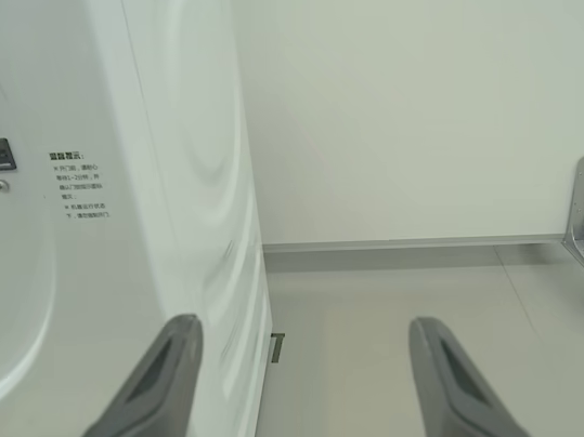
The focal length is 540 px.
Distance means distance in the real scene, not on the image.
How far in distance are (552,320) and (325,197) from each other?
0.47 m

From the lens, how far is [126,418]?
0.259 ft

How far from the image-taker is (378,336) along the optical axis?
93.5cm

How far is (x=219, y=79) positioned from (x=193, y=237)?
0.22 metres

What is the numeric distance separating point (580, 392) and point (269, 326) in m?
0.50

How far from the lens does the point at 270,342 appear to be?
934 millimetres

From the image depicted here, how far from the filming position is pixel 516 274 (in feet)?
3.59

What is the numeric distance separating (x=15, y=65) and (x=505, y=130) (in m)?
0.84

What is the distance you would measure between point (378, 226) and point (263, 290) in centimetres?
30.8

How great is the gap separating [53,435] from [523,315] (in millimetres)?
813

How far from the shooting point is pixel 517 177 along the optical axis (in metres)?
1.01

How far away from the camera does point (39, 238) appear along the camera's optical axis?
1.256 feet

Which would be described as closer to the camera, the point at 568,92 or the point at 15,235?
the point at 15,235

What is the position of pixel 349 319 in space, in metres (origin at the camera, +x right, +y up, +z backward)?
(0.109, -0.192, -1.004)

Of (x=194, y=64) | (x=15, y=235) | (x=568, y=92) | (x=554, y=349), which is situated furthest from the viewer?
(x=568, y=92)

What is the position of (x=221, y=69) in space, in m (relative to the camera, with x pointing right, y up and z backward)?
(-0.079, 0.162, -0.637)

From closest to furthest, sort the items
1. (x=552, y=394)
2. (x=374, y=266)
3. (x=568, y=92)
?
(x=552, y=394) → (x=568, y=92) → (x=374, y=266)

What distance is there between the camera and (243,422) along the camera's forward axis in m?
0.63

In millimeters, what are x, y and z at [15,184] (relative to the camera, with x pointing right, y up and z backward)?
(-192, 23, -377)

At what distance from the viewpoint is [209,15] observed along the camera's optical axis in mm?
582

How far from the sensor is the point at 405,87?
0.96 metres

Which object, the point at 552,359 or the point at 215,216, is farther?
the point at 552,359
